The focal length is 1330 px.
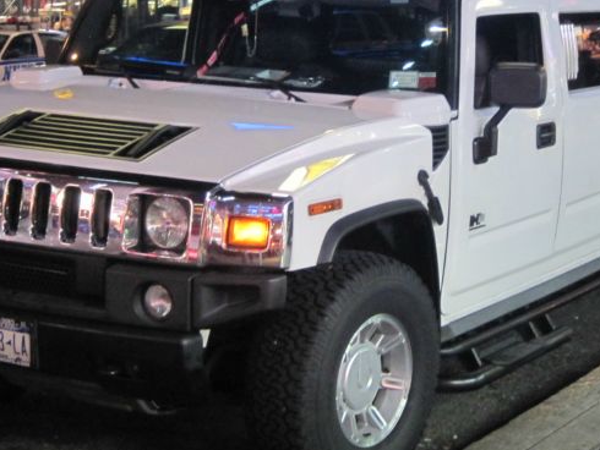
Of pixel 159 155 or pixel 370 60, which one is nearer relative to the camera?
pixel 159 155

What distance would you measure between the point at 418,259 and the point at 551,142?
4.03 feet

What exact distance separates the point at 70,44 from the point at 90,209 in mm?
1964

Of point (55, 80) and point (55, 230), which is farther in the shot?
point (55, 80)

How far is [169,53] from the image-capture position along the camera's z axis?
6166mm

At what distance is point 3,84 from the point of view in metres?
6.10

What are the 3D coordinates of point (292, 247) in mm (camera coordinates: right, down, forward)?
(-26, 76, 4551)

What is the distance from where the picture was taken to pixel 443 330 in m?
5.62

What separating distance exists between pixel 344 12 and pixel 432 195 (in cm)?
100

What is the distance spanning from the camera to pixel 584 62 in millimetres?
6665

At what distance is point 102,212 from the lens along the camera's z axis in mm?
4692

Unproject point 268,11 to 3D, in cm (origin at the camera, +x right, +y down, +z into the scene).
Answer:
(-14, -96, 595)

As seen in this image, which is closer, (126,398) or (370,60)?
(126,398)

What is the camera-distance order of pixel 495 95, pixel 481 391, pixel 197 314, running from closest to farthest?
pixel 197 314
pixel 495 95
pixel 481 391

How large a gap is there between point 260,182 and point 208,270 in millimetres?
345

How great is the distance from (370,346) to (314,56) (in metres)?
1.44

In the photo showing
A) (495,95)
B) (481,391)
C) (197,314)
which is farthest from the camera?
(481,391)

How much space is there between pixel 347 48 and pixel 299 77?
9.6 inches

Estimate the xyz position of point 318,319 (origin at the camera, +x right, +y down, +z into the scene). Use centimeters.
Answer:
(7, 33, 465)

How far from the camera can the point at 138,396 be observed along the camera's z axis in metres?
4.76

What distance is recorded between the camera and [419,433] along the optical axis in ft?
17.2

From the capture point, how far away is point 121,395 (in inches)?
188

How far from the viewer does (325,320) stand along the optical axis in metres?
4.65
